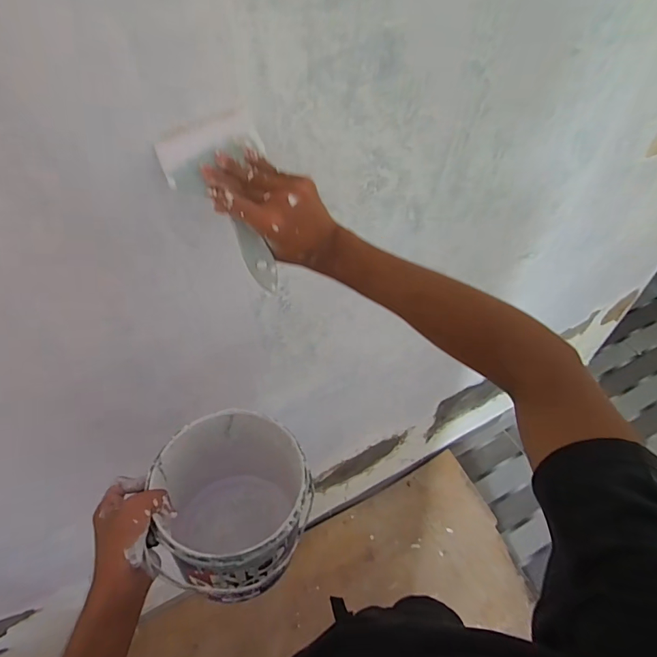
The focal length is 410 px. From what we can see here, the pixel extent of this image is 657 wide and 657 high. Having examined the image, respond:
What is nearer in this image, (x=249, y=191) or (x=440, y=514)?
(x=249, y=191)

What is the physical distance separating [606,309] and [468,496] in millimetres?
872

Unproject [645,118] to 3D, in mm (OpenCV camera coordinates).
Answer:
(615, -408, 805)

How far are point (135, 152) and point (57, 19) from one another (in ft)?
0.364

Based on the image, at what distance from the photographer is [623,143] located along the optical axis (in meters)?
0.824

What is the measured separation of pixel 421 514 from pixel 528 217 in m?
1.261

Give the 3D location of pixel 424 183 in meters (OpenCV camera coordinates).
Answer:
(0.147, -0.221, 0.631)

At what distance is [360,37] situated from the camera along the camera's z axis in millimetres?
441

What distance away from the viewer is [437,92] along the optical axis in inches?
20.73

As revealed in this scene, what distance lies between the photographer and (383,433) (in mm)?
1318

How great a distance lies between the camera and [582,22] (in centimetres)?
55.8

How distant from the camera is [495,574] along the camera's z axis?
1466 mm

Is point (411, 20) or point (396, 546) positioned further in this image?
point (396, 546)

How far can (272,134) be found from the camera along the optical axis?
0.462 metres

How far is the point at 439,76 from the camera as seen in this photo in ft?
1.677

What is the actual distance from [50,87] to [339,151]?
0.305 metres

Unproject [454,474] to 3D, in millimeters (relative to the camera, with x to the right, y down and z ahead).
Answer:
(508, 585, 1665)

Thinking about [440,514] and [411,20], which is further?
[440,514]

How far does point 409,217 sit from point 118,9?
1.477 feet

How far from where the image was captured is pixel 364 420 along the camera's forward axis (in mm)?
1192

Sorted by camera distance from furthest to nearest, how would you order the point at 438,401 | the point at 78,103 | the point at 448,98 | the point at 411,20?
the point at 438,401 → the point at 448,98 → the point at 411,20 → the point at 78,103

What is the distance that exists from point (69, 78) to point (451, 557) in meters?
1.763

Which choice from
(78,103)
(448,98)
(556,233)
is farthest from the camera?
(556,233)
